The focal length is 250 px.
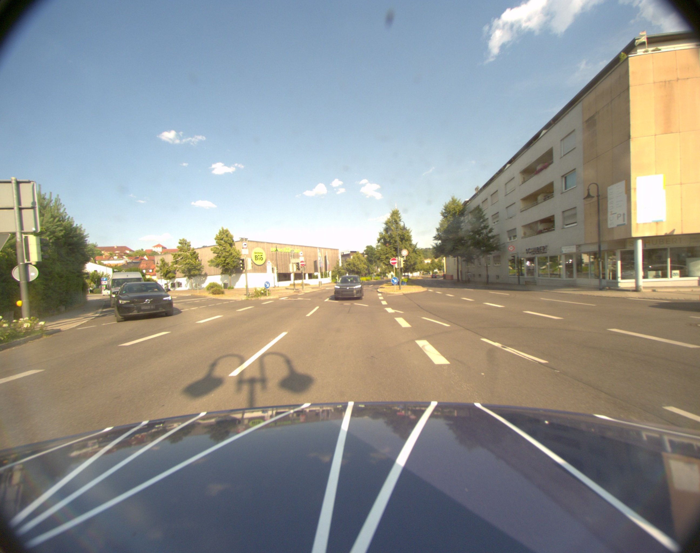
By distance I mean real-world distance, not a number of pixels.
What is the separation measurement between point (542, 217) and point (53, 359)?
29.9 m

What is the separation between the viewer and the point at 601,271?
613 inches

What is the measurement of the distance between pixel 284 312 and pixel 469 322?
8338mm

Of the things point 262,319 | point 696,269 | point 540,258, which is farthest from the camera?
point 540,258

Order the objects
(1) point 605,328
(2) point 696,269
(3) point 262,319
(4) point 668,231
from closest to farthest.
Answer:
(1) point 605,328, (3) point 262,319, (4) point 668,231, (2) point 696,269

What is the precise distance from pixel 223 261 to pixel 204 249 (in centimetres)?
1316

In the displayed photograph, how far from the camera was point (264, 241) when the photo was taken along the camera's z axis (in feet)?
146

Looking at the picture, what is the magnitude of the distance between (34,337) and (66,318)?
7695 mm

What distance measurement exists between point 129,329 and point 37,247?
4.16 meters

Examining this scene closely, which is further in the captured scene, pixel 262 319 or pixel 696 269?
pixel 696 269

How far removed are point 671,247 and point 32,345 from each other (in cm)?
2972

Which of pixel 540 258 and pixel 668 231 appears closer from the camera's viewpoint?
pixel 668 231

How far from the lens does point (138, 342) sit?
6.93m

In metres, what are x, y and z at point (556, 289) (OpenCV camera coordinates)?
(15.65, 0.75, 18.74)

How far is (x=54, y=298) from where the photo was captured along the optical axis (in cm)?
1388

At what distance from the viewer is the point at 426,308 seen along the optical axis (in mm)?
11548

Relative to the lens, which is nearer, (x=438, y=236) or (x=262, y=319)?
(x=262, y=319)

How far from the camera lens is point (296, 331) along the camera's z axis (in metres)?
7.66

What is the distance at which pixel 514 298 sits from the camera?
14557 mm

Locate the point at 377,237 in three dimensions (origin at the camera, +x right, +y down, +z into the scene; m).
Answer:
(4.35, -7.03, 41.05)

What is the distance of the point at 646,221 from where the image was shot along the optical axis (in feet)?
44.0

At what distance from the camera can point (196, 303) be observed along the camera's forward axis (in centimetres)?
1856

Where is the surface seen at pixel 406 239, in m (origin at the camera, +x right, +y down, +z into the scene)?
(8.54, -6.16, 37.88)
